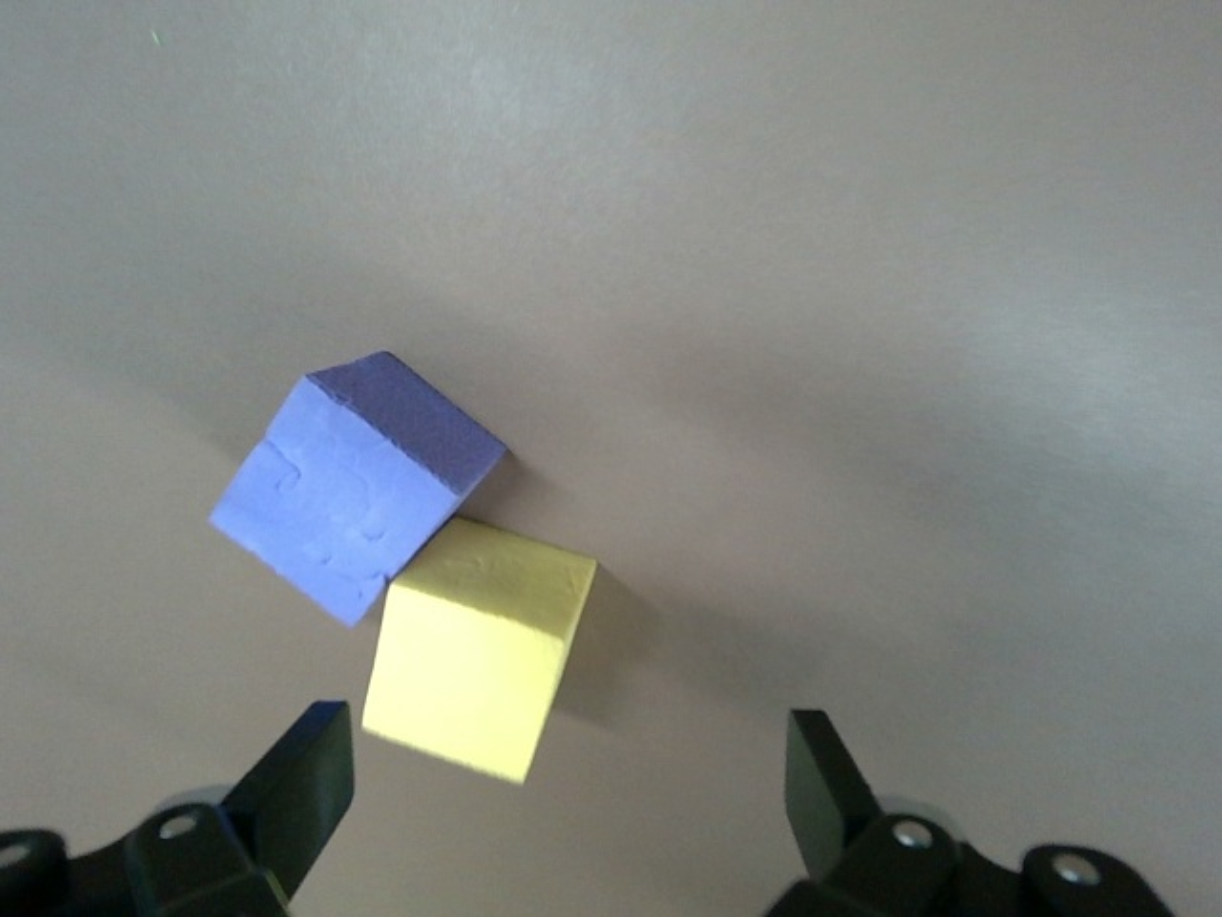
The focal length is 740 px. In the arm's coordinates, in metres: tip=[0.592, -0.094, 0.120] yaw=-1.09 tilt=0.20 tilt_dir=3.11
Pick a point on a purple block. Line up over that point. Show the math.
Purple block: pixel (367, 459)
Where the gripper would land: (623, 541)
Offset right in the picture: about -0.071 m
Offset up in the picture: about 0.047 m
Picture right, in the arm's axes = (cos(yaw), sin(yaw)) = (cos(-1.09), sin(-1.09)) = (0.462, -0.887)
Picture up, in the arm's axes = (-sin(yaw), cos(yaw)) = (0.887, 0.462)
Move = offset right * picture right + offset up * picture up = -0.071 * (0.462, -0.887) + 0.047 * (0.887, 0.462) = (0.009, 0.085) m
Goal = tip + move = (0.592, -0.094) + (0.009, 0.085) = (0.601, -0.009) m
Distance to move = sqrt(0.009^2 + 0.085^2) = 0.085 m
Lined up before the move (within 0.02 m)? 0.085 >= 0.02, so no
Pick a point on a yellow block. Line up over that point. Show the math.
Yellow block: pixel (485, 606)
Where the gripper would land: (623, 541)
Offset right in the picture: about -0.038 m
Offset up in the picture: about -0.002 m
Picture right, in the arm's axes = (cos(yaw), sin(yaw)) = (cos(-1.09), sin(-1.09)) = (0.462, -0.887)
Picture up, in the arm's axes = (-sin(yaw), cos(yaw)) = (0.887, 0.462)
Move = offset right * picture right + offset up * picture up = -0.038 * (0.462, -0.887) + (-0.002) * (0.887, 0.462) = (-0.019, 0.033) m
Goal = tip + move = (0.592, -0.094) + (-0.019, 0.033) = (0.573, -0.061) m
Distance to move = sqrt((-0.019)^2 + 0.033^2) = 0.038 m
Lined up before the move (within 0.02 m)? 0.038 >= 0.02, so no
